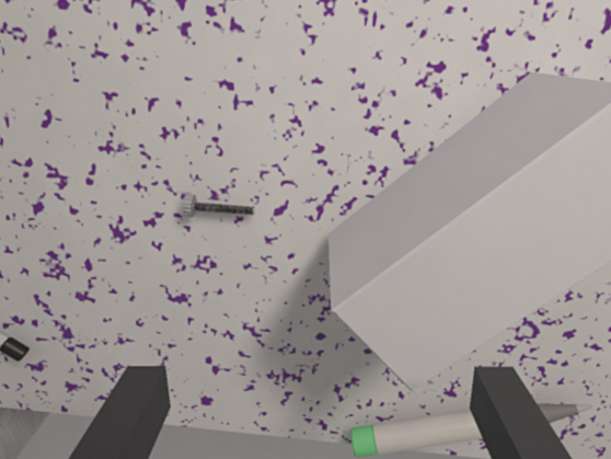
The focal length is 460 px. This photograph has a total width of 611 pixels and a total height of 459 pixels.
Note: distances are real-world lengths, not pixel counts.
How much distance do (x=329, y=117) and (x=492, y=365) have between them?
180mm

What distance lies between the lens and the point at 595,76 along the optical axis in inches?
8.55

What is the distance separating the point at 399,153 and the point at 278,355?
0.141 m

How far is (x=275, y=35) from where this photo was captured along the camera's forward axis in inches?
8.48

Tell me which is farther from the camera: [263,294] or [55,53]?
[263,294]

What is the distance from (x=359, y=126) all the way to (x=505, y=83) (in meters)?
0.073

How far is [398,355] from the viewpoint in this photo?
0.608 ft

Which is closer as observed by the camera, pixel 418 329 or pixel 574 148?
pixel 574 148

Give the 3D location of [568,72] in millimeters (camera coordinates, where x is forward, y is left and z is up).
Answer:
(217, -126, 75)

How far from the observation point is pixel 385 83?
0.222 m

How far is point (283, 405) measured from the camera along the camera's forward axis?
0.298 meters

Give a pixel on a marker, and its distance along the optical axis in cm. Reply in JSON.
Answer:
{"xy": [434, 431], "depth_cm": 28.3}

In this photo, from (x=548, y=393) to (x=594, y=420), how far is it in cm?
3.9

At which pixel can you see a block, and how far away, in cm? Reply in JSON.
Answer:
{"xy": [498, 221], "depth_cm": 16.3}

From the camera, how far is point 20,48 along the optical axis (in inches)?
8.73

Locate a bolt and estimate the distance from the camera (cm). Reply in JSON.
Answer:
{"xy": [212, 207], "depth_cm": 24.1}

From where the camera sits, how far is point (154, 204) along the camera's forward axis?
249 mm

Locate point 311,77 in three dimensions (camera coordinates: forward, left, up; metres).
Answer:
(0.222, -0.003, 0.074)

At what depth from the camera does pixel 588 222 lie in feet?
0.530

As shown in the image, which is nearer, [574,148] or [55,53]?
[574,148]
